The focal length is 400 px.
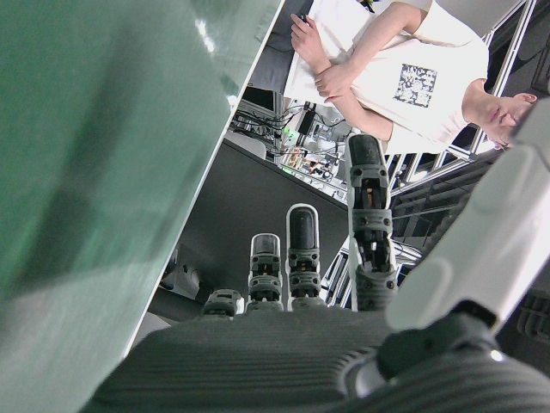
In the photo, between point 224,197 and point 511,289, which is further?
point 224,197

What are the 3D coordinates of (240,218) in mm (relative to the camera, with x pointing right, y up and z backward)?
(-48, -12, -531)

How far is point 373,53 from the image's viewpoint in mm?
1222

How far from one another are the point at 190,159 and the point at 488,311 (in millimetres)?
156

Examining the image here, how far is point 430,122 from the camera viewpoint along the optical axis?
4.305 feet

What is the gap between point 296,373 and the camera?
79 millimetres

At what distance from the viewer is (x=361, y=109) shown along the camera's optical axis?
1.31 metres

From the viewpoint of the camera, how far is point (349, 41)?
1244mm

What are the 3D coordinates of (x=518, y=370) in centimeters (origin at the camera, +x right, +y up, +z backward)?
(4.0, -2.7, -6.6)

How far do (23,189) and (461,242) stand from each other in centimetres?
9.2

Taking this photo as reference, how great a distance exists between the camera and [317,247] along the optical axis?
23.0 cm

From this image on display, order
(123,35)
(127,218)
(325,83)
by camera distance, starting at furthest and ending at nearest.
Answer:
(325,83) > (127,218) > (123,35)

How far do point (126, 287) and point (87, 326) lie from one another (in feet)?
0.10

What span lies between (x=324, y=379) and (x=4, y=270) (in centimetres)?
7.5

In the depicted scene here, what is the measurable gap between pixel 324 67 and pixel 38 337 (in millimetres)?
1239

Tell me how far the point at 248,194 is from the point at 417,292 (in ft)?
1.40

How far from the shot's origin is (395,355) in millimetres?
76

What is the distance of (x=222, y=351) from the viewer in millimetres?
88

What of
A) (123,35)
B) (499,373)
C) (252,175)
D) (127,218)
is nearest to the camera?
(499,373)

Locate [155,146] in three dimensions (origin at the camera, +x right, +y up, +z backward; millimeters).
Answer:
(-44, 23, -146)

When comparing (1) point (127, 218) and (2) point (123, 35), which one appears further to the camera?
(1) point (127, 218)

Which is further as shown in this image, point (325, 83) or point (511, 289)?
point (325, 83)

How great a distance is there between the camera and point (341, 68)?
48.09 inches
